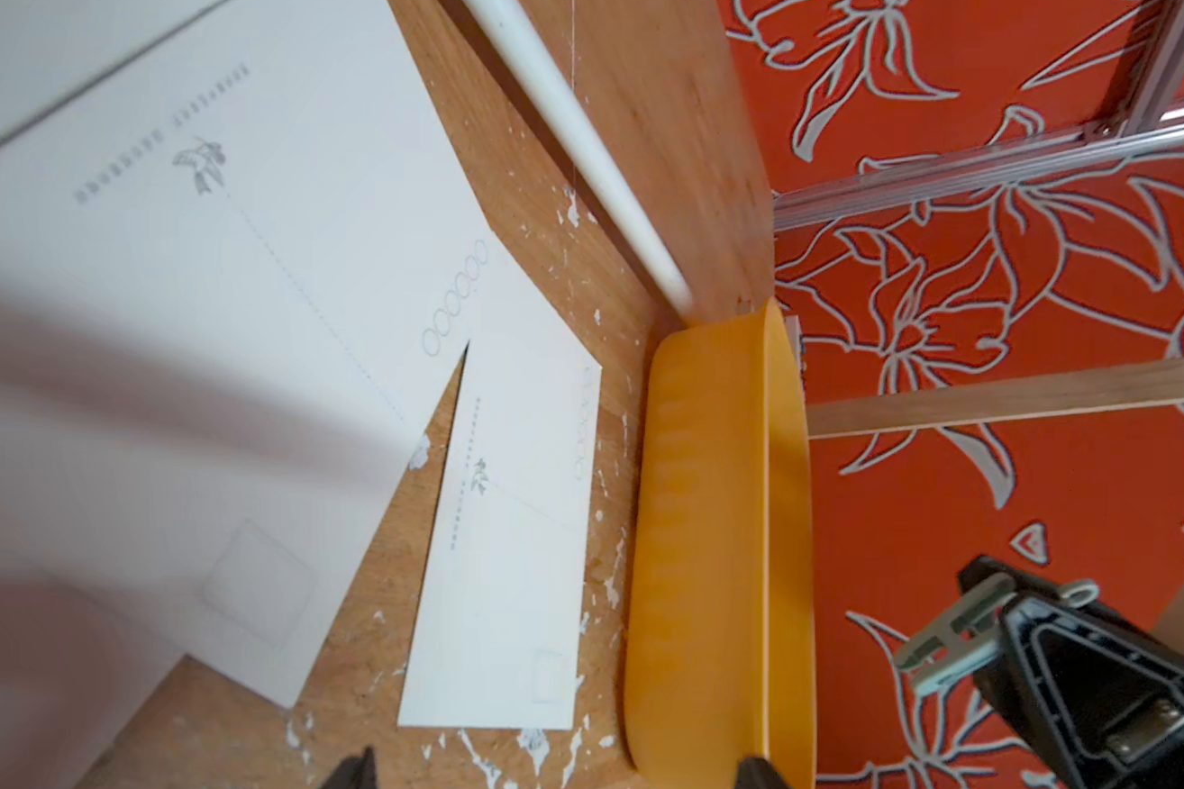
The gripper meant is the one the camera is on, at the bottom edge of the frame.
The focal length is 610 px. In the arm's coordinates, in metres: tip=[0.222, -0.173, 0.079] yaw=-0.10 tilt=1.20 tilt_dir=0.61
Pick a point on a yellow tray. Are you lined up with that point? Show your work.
Yellow tray: at (719, 632)
Spot straight below the gripper: (281, 737)
Offset right in the image: about 0.171 m
Offset up in the image: about 0.006 m
Image right, in the arm's axes = (cos(yaw), sin(yaw)) = (cos(-0.10), sin(-0.10)) = (0.995, -0.100)
Image up, in the arm's axes = (-sin(yaw), cos(yaw)) = (0.100, 0.995)
Move = offset right * image right + offset up * image up = 0.171 * (0.995, -0.100) + 0.006 * (0.100, 0.995) = (0.171, -0.011) m
Goal = tip + move = (0.222, -0.173) + (0.171, -0.011) = (0.393, -0.184) m
Distance to move = sqrt(0.171^2 + (-0.011)^2) = 0.171 m
Lined up (within 0.02 m)? 0.171 >= 0.02, so no
